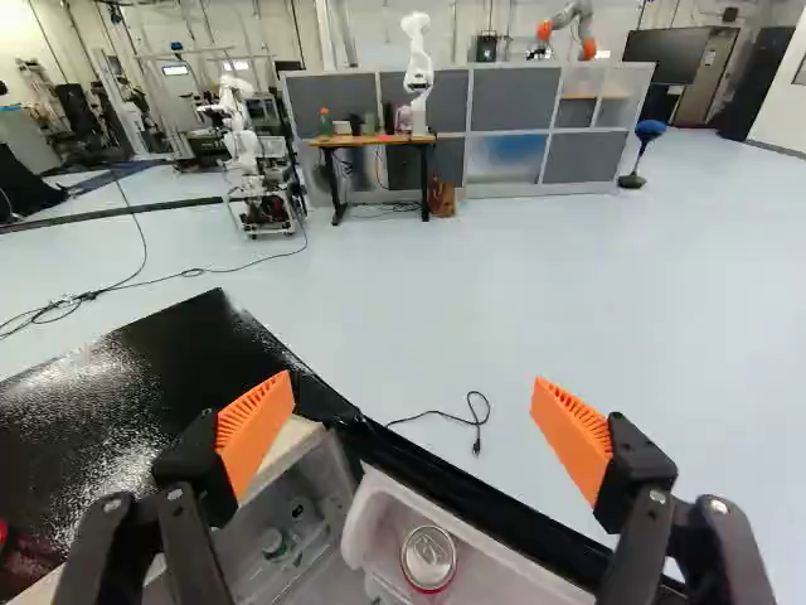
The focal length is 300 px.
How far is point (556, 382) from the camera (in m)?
1.362
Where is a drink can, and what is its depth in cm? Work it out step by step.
Location: (430, 557)
Opposite edges: (401, 559), (456, 559)
Apparent span = 456 − 401 = 55 px
Real span ≈ 5.4 cm
Depth = focal length × real span ÷ apparent span = 300 × 5.4 ÷ 55 = 29.5 cm
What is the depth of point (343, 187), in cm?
332.4
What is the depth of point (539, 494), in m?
1.011
